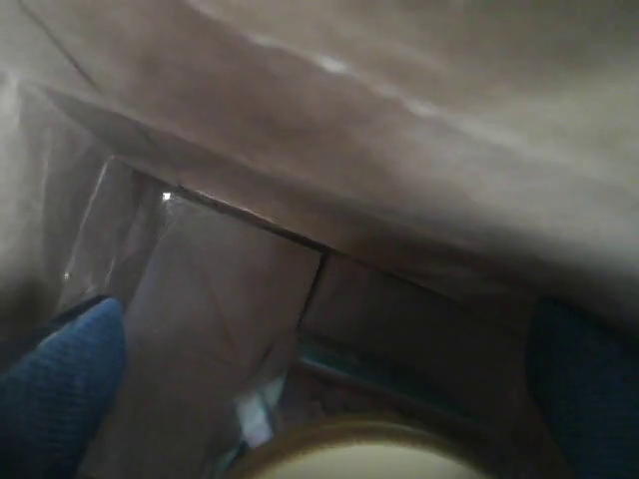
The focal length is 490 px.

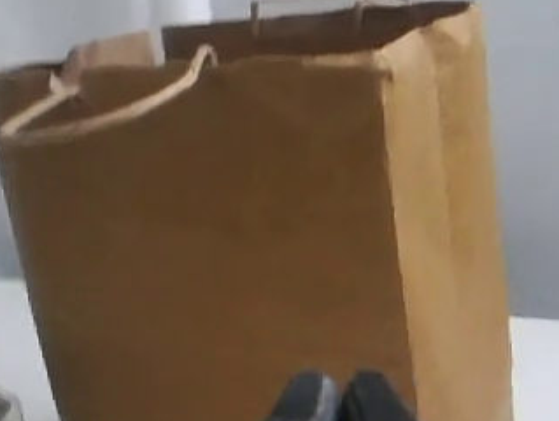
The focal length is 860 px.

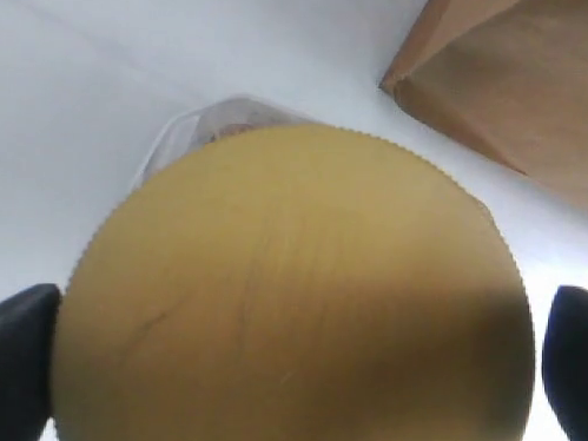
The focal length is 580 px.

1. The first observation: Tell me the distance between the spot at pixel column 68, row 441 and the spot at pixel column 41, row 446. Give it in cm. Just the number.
0.8
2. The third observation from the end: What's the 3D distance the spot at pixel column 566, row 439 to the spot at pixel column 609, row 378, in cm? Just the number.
1.3
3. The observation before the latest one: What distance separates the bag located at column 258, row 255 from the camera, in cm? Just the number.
36.1
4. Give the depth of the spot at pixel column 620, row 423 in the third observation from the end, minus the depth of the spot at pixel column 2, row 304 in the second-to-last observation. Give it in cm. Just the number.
-84.5
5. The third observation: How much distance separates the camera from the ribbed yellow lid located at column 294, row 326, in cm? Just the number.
11.3
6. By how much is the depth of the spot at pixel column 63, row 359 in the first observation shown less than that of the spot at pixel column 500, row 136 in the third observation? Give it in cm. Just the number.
13.1
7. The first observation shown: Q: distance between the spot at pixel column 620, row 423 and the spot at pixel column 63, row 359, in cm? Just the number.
8.5
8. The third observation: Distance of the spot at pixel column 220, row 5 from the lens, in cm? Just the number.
26.4
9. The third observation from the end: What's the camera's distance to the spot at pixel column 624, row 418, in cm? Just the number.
6.8
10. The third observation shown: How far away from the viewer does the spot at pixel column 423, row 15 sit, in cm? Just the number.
26.4
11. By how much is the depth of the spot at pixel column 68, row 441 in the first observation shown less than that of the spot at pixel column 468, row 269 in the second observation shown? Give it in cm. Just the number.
33.2
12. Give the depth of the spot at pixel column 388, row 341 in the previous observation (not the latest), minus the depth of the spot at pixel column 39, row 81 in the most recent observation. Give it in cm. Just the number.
8.9
